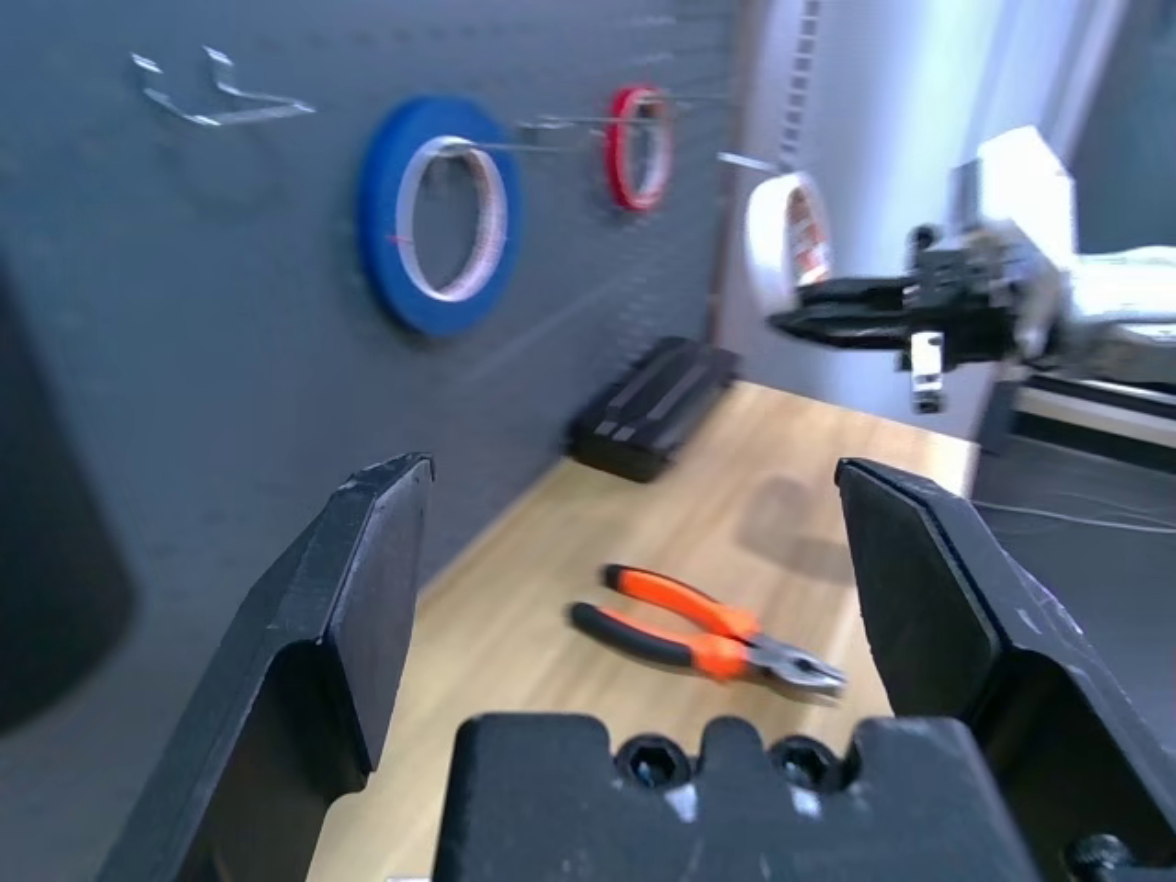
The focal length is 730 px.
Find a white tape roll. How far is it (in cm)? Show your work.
Location: (785, 228)
Opposite edges: (773, 177), (795, 285)
Span in pixels = √((795 - 773)² + (285 - 177)²) = 110 px
Real span ≈ 6.0 cm
Distance from the camera = focal length · real span / span in pixels = 730 · 6.0 / 110 = 39.8 cm
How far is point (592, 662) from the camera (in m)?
0.407
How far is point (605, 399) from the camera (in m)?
0.595
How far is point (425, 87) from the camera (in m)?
0.339
